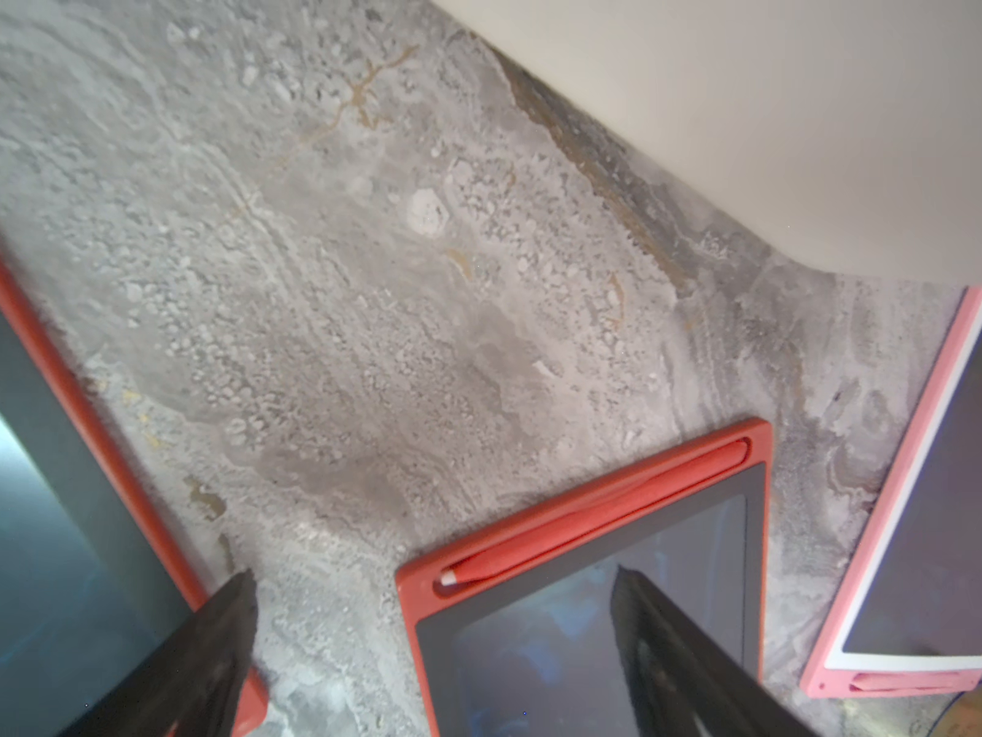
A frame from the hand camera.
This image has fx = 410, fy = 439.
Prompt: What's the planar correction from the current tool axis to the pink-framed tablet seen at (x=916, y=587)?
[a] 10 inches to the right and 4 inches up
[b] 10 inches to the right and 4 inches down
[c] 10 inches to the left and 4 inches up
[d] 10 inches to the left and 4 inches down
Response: b

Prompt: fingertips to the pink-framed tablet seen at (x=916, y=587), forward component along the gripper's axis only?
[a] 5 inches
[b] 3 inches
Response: b

